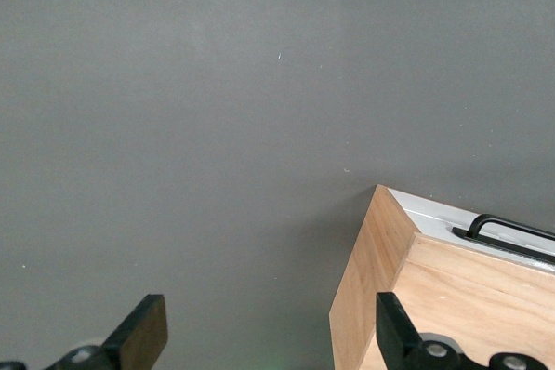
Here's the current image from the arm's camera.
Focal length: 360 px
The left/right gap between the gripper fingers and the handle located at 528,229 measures 11.4 inches right.
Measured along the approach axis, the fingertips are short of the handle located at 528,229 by 10.4 inches.
